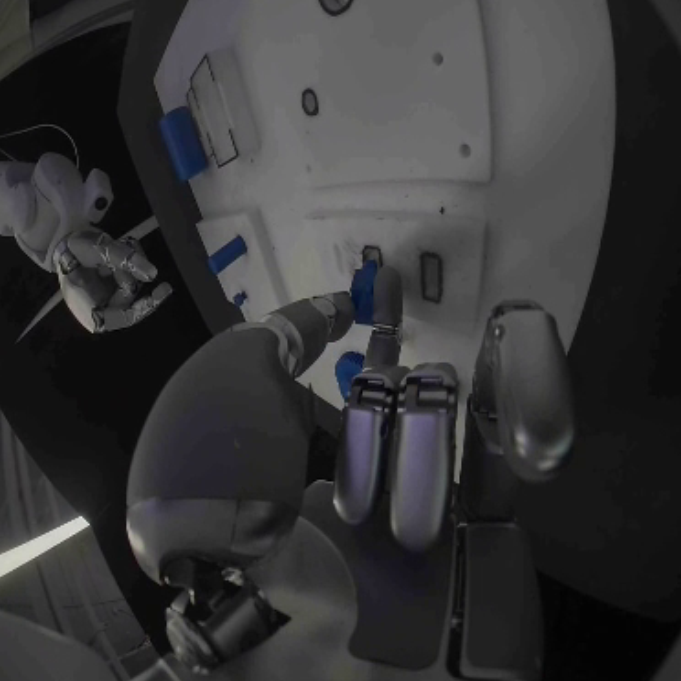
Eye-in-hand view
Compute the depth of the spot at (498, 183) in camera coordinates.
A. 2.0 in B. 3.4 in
B
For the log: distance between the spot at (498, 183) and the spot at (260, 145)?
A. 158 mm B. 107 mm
A
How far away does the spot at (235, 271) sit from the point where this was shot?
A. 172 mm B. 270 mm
B
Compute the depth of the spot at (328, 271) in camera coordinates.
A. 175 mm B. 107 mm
A
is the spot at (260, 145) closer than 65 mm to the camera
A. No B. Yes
A
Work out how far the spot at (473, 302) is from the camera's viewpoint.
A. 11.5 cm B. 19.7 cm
A
